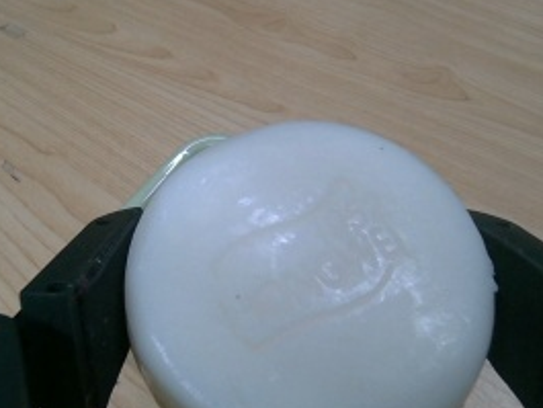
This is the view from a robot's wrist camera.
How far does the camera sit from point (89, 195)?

About 0.222 m.

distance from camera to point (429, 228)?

About 0.077 m.

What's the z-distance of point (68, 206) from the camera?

About 0.219 m.

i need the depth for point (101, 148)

About 0.239 m.

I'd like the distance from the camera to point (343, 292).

About 0.070 m.

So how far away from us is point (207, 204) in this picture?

About 0.078 m.

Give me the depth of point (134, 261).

About 0.078 m.

